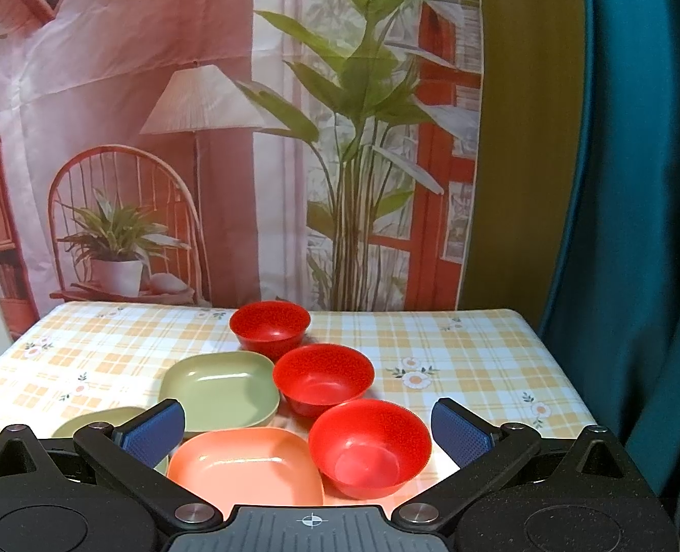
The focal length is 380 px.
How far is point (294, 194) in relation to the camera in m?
0.685

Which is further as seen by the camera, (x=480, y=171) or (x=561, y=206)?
(x=561, y=206)

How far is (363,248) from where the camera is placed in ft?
2.352

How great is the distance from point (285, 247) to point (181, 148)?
283 millimetres

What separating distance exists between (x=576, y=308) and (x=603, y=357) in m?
0.133

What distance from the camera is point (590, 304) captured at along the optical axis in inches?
18.40

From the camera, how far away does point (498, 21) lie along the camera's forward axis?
537mm

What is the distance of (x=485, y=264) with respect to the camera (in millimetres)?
737

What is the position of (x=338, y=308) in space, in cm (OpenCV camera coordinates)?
(-0.3, 6.6, 77.4)

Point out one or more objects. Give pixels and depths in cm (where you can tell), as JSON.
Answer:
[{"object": "teal curtain", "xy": [642, 211]}, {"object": "green plate", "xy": [220, 388], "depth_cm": 46.9}, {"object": "table", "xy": [479, 364], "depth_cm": 54.1}, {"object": "salmon plate", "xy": [247, 471], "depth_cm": 34.9}]

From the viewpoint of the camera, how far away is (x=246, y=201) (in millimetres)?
693

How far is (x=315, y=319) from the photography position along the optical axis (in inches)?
26.01

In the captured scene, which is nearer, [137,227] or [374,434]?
[374,434]

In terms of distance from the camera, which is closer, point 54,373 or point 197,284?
point 54,373

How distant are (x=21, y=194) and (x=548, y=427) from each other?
1160 mm

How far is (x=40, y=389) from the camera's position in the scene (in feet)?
1.395

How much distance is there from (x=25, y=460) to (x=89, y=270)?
87.6 centimetres

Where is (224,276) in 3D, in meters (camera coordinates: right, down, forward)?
(-0.238, -0.002, 0.764)
